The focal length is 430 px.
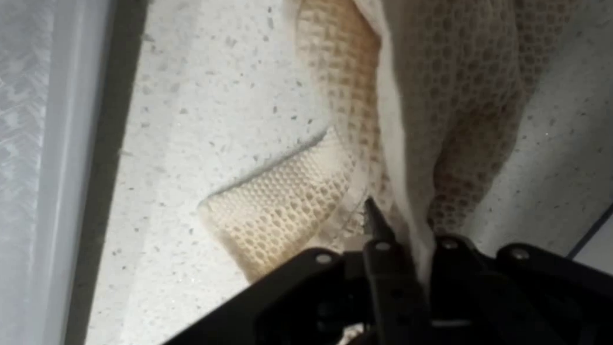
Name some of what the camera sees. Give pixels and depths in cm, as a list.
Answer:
- beige towel (424,110): 13.2 cm

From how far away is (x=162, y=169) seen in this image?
18.7 centimetres

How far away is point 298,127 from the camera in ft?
0.608

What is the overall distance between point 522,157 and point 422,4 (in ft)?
0.375

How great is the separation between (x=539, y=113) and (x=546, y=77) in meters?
0.017

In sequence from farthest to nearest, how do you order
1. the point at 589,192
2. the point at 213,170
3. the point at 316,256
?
the point at 589,192
the point at 213,170
the point at 316,256

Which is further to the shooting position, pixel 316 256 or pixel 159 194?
pixel 159 194

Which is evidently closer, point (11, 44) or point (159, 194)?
point (11, 44)

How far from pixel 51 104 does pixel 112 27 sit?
4.3cm

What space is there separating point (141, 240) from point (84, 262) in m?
0.030

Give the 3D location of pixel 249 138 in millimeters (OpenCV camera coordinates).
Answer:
(-25, -14, 185)

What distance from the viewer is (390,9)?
12.3cm

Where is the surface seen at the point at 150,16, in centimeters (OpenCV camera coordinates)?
(-5.6, -5.6, 15.6)

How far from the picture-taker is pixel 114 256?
207 millimetres

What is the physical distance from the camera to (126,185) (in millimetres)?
188

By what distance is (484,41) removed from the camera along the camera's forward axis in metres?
0.136

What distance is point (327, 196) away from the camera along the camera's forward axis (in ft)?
0.613

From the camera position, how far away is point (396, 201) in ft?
0.440
